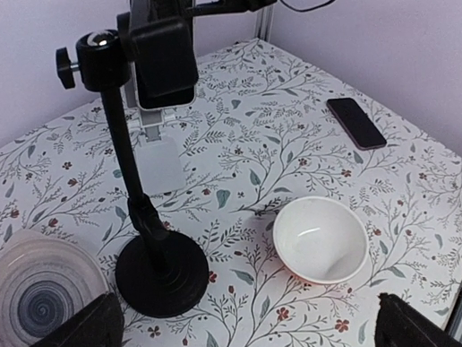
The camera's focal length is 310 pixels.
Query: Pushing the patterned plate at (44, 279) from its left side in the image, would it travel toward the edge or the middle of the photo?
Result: The middle
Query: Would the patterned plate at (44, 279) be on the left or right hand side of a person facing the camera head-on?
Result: Right
